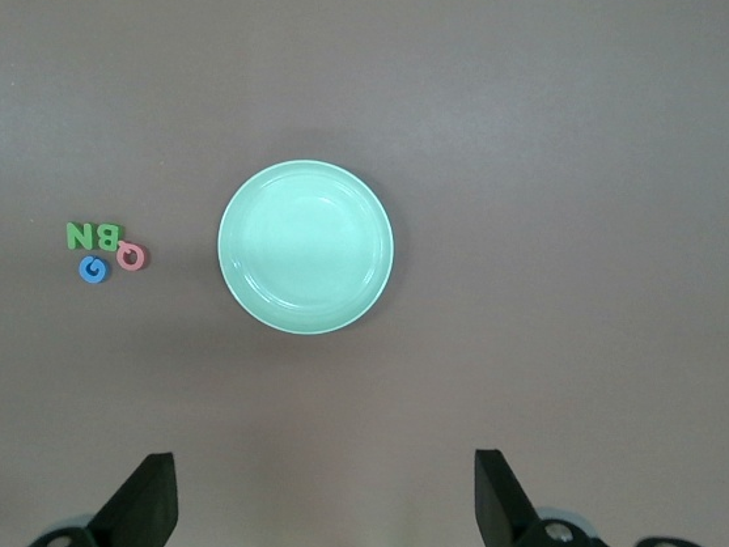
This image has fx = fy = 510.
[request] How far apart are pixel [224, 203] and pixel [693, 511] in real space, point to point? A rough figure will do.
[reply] 28 inches or so.
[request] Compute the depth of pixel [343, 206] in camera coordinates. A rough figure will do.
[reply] I'd say 23 inches.
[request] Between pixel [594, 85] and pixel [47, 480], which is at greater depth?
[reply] It would be pixel [47, 480].
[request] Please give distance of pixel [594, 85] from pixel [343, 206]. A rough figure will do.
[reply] Around 12 inches.
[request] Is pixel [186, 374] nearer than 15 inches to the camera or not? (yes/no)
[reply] No.
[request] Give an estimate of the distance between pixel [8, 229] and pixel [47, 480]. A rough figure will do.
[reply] They're about 13 inches apart.
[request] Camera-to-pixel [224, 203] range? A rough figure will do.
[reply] Approximately 23 inches.
